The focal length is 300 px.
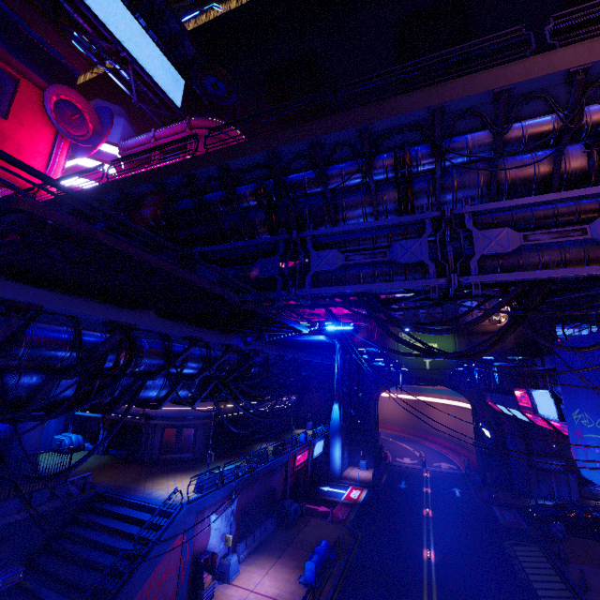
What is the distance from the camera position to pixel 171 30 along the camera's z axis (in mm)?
31719

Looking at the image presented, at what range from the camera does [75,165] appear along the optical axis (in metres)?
32.1

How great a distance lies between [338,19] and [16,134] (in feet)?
171

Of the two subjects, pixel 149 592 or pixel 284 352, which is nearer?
pixel 284 352

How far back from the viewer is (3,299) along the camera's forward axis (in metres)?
3.91

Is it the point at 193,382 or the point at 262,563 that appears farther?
the point at 262,563

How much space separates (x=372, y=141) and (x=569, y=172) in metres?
5.57

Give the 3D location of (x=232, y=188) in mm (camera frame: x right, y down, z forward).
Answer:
(-2437, -4039, 10906)

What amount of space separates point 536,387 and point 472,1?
58.6 metres

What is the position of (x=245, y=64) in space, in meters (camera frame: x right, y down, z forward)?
(-10.37, -44.58, 56.72)

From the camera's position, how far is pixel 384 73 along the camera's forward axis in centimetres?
916

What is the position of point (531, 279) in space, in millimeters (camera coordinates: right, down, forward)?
(6169, -538, 8008)

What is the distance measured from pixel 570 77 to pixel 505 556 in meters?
27.9

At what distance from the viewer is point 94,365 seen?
5.38 metres

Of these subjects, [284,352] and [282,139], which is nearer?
[282,139]

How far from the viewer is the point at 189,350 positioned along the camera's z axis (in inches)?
281

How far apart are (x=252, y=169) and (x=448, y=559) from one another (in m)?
26.8

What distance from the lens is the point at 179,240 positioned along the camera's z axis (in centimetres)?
1360

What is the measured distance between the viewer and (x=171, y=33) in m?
32.2

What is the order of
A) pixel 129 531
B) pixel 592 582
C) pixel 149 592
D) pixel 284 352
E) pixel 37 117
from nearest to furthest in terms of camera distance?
pixel 284 352 < pixel 149 592 < pixel 129 531 < pixel 592 582 < pixel 37 117

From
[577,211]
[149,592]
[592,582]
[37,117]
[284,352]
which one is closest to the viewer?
[577,211]

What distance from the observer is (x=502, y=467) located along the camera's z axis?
113ft

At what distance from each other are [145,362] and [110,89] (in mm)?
87460
